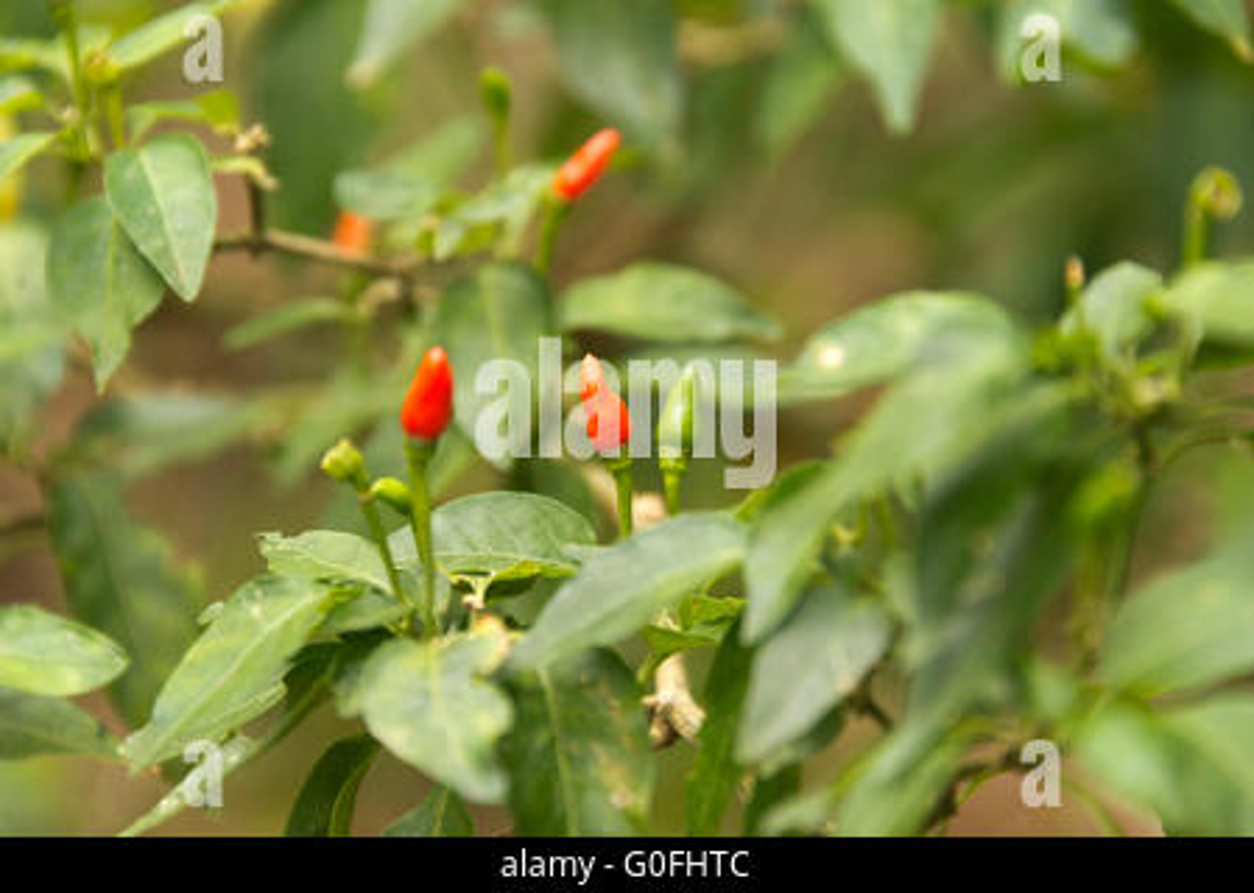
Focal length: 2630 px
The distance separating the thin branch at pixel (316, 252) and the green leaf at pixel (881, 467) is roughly twenty-six centimetres.
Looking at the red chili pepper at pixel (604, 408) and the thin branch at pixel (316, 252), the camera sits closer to the red chili pepper.
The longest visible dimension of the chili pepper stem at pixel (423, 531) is three centimetres.
